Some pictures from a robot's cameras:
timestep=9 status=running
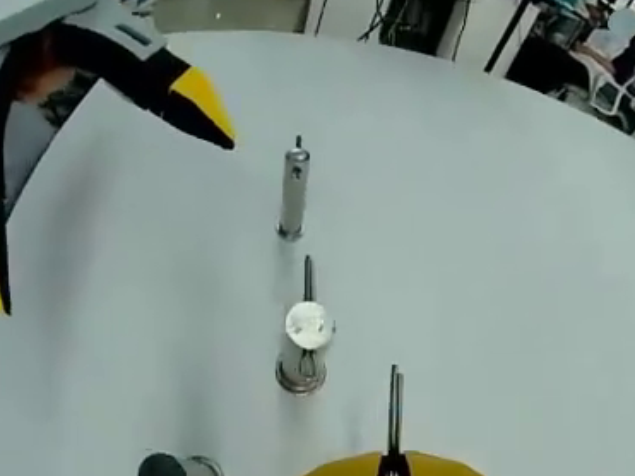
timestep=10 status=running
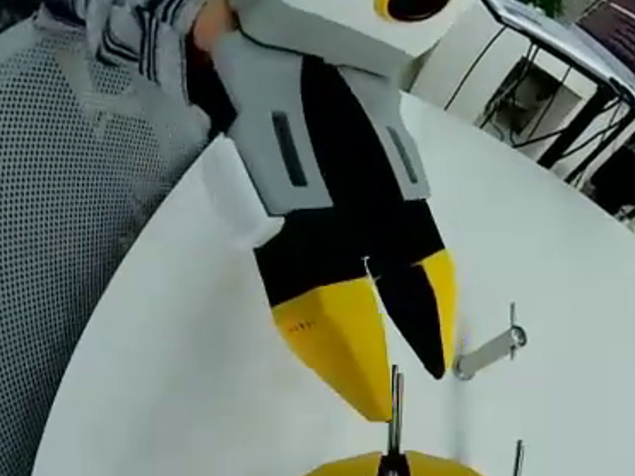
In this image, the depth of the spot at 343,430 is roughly 186 millimetres.
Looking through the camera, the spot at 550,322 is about 273 millimetres away.
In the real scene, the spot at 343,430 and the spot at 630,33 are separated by 713 millimetres, point to point.
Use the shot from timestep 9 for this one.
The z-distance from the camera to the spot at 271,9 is 2395 millimetres.
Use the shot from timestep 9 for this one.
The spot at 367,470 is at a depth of 86 millimetres.
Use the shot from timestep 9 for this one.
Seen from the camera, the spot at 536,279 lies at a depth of 245 millimetres.
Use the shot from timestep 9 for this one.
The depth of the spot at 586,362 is 206 millimetres.
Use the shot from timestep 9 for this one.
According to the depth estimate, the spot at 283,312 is 205 millimetres from the camera.
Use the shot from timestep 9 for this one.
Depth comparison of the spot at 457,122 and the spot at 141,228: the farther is the spot at 457,122.
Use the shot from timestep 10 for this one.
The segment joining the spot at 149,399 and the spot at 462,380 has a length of 202 millimetres.
